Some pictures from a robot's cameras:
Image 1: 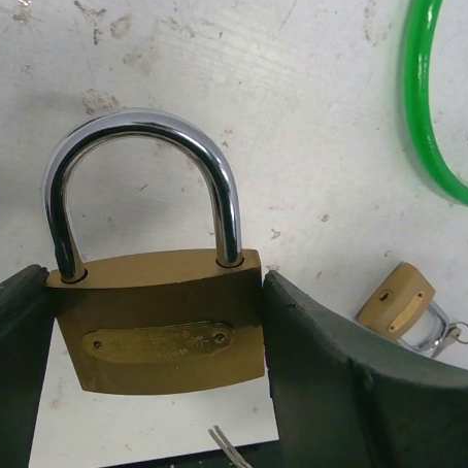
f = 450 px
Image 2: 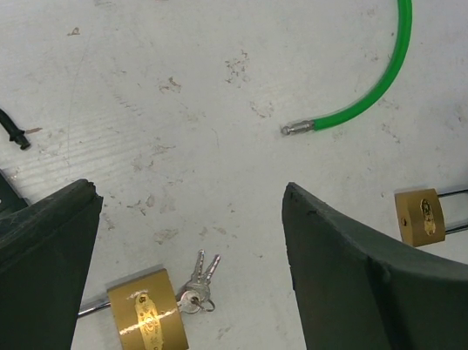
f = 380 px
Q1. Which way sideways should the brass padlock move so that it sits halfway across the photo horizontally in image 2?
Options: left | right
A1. left

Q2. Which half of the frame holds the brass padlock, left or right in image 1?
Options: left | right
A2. left

